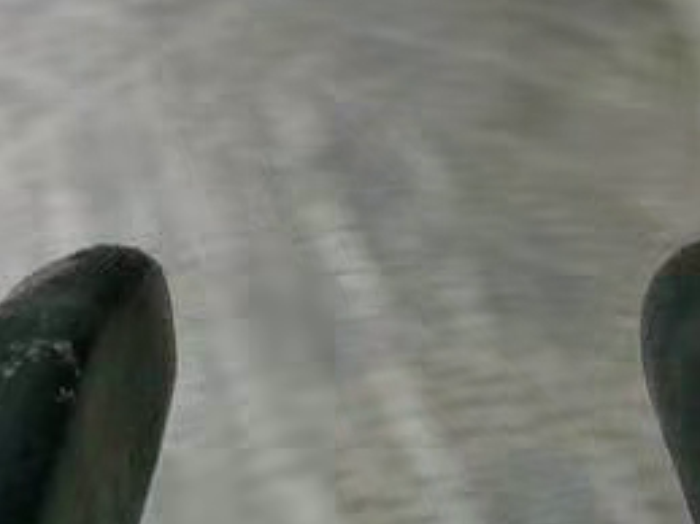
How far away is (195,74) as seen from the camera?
76.5 centimetres

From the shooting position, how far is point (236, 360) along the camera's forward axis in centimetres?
56.8

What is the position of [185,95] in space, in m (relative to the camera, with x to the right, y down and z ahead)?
(-0.112, -0.112, 0.744)

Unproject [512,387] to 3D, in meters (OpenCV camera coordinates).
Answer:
(0.082, 0.064, 0.567)

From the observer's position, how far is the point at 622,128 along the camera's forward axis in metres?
0.749

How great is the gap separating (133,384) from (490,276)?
544mm

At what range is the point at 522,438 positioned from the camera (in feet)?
1.776

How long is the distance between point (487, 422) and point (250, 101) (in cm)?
30.3

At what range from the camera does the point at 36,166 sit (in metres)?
0.677

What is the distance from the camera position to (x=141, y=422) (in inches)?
3.76

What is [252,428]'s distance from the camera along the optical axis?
1.763 ft

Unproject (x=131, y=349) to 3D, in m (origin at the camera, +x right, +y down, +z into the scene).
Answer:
(-0.018, 0.007, 0.091)

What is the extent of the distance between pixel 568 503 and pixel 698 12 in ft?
1.276

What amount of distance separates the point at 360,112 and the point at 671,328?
65.2 cm

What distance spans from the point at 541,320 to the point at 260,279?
0.512 feet

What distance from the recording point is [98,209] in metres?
0.651

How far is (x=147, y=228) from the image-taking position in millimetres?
641

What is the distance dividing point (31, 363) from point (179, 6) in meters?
0.791
